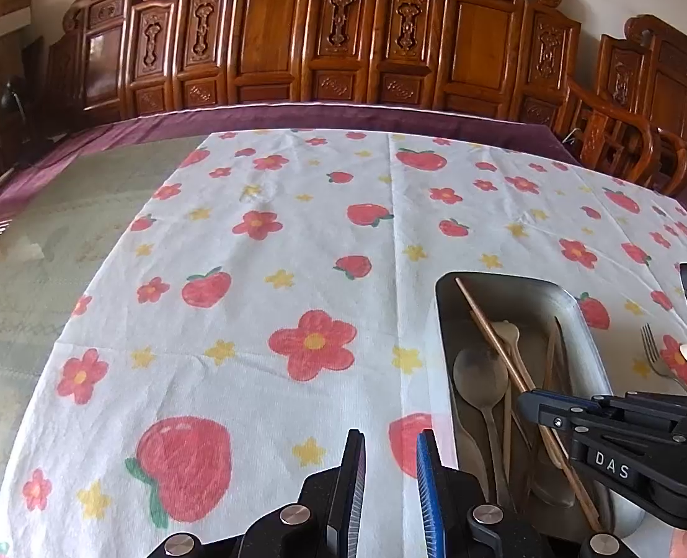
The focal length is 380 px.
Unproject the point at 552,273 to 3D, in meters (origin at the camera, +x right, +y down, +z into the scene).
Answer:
(0.227, -0.013, 0.375)

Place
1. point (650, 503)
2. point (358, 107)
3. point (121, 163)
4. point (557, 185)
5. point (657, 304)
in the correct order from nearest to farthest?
1. point (650, 503)
2. point (657, 304)
3. point (557, 185)
4. point (121, 163)
5. point (358, 107)

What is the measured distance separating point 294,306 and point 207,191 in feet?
0.85

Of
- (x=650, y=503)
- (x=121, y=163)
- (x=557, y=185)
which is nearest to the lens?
(x=650, y=503)

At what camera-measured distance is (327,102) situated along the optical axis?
1.18 m

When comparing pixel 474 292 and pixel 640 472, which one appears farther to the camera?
pixel 474 292

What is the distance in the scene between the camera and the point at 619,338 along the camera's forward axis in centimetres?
30.8

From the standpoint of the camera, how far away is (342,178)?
20.02 inches

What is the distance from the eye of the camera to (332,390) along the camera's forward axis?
0.878 feet

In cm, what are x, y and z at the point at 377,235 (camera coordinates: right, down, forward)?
(3.6, -4.7, 41.0)

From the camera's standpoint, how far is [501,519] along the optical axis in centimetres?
6.5

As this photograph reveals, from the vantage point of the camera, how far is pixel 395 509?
7.90 inches

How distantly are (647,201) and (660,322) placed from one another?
0.41 metres

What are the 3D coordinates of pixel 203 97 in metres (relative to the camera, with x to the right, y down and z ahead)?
(-0.519, -0.676, 1.214)

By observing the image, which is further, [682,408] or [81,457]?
[81,457]

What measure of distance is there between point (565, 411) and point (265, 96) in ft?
4.33

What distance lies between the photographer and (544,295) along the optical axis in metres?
0.28

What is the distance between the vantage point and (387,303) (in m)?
0.33

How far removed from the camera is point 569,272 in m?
0.38

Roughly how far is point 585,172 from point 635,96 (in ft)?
2.89

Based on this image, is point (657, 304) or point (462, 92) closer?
point (657, 304)

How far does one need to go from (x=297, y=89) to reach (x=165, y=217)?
3.082 ft

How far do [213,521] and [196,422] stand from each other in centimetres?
7.4
